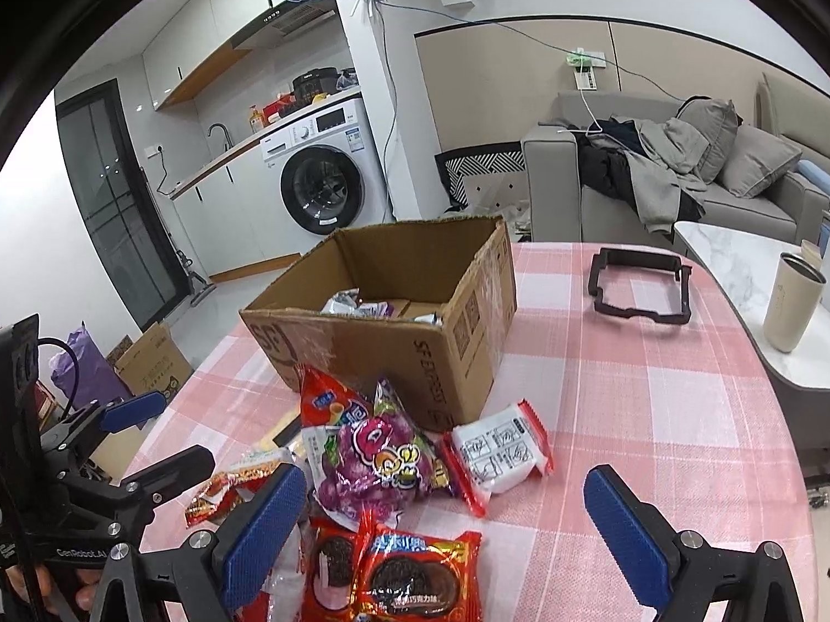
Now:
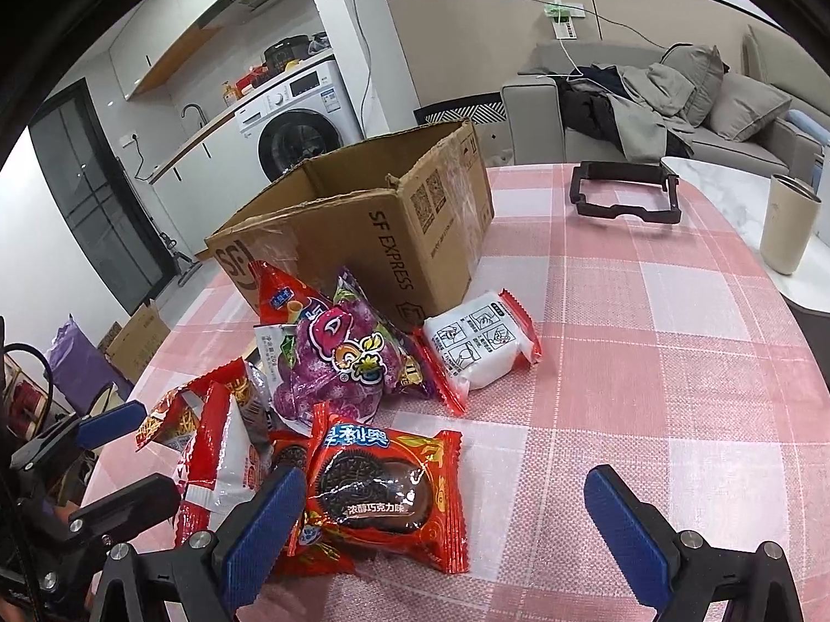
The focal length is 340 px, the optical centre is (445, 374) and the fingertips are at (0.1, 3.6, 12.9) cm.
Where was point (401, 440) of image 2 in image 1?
[436, 545]
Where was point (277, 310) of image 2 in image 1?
[319, 410]
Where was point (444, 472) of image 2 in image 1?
[468, 568]
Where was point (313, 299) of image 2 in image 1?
[353, 401]
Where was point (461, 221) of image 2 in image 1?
[490, 330]
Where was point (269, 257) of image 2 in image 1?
[308, 349]
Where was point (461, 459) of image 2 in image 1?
[480, 554]
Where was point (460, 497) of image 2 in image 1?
[478, 584]
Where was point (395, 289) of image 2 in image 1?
[429, 399]
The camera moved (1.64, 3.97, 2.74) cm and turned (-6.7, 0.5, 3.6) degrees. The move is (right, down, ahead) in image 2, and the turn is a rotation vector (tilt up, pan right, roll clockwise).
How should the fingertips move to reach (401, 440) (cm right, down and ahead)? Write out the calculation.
Match in image 1: (436, 545)
Lens distortion: too large to triangulate
Estimated depth ≈ 13.0 cm
Right of the camera = (x − centre x) × depth / focal length = (401 − 445) × 13.0 / 340 = -1.7 cm
Down from the camera = (y − centre y) × depth / focal length = (440 − 374) × 13.0 / 340 = 2.5 cm
From the fingertips = (right, down, depth) − fingertips = (-1.7, 2.5, 13.0) − (0.1, 3.6, 12.9) = (-1.8, -1.1, 0.1) cm
Would the fingertips close on that exact spot? maybe
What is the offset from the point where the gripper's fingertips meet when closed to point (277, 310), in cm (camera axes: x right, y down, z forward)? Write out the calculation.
Match in image 1: (319, 410)
Lens distortion: too large to triangulate
Estimated depth ≈ 16.9 cm
Right of the camera ≈ -9.3 cm
Down from the camera ≈ -3.6 cm
From the fingertips = (right, down, depth) − fingertips = (-9.3, -3.6, 16.9) − (0.1, 3.6, 12.9) = (-9.4, -7.2, 4.0) cm
Would the fingertips close on that exact spot? no
